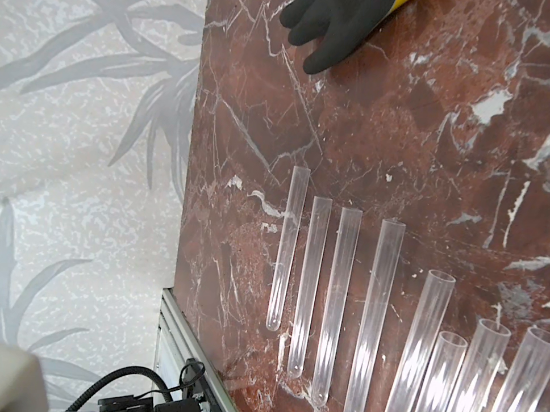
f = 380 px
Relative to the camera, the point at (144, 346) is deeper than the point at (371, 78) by 50cm.
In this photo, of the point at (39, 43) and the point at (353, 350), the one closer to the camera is the point at (353, 350).
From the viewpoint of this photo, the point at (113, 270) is 73cm away.
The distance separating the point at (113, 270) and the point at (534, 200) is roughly 71cm.
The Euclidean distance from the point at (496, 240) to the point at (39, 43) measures 67cm.
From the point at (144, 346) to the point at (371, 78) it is 69cm.
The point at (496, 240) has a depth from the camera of 18cm.
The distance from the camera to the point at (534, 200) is 17cm.
